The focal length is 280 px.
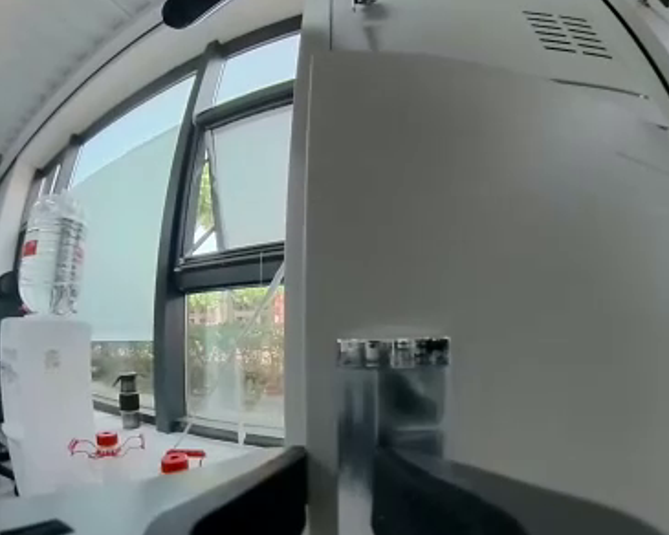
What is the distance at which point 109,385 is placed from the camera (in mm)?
1241

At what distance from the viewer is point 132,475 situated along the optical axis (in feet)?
1.444

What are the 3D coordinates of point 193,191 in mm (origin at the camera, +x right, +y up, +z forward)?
(-675, 382, 1263)

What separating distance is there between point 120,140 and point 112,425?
191.5 centimetres

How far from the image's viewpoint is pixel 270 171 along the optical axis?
1.185m

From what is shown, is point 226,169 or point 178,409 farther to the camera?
point 226,169

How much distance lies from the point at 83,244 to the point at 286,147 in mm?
927

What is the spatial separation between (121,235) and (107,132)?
1.177 m

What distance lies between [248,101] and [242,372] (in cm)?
124.4

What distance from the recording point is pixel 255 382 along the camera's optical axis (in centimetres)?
99.7

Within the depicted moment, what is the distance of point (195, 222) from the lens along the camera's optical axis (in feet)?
4.083

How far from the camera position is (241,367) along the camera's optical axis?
102.7 cm

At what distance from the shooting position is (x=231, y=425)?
0.958 m

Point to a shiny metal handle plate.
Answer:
[365, 460]

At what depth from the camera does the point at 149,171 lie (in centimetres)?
145.4

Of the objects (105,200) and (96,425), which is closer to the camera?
(96,425)

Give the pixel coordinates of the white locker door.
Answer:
[570,301]

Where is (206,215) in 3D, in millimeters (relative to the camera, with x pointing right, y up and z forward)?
(-599, 257, 1250)

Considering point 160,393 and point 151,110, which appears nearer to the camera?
point 160,393
